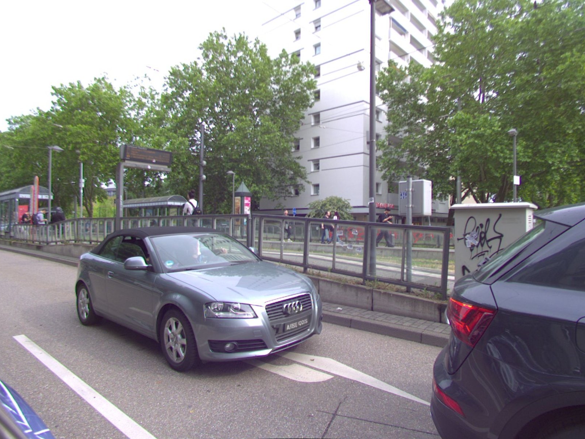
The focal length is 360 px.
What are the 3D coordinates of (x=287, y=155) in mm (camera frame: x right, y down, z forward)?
(-634, -7968, 46695)

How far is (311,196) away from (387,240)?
94.3 ft

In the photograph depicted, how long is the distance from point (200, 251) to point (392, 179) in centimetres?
3268

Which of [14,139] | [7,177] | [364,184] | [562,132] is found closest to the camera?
[562,132]

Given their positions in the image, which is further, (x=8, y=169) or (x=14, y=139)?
(x=8, y=169)

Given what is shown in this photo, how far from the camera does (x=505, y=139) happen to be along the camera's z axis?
85.4 ft

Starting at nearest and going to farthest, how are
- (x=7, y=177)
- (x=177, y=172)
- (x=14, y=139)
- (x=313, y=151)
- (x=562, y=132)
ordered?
(x=562, y=132) < (x=177, y=172) < (x=313, y=151) < (x=14, y=139) < (x=7, y=177)

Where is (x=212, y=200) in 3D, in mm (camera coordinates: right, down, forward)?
(-10719, -2459, 49652)

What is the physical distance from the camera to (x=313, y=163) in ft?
145

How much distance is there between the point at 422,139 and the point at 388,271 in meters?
29.3

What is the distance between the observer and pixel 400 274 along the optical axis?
6201mm

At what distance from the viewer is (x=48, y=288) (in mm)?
8615

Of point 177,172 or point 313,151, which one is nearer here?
point 177,172

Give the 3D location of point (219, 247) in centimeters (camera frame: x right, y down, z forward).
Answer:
(-100, 37, 503)

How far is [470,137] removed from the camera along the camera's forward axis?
87.2 ft

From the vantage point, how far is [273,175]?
40013 millimetres

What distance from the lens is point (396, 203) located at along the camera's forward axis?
144 ft

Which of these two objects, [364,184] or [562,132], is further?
[364,184]

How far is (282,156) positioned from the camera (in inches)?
1530

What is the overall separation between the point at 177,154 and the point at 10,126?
1291 inches

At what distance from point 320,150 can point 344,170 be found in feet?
14.6

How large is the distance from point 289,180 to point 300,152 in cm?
510

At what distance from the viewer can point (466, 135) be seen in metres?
24.3
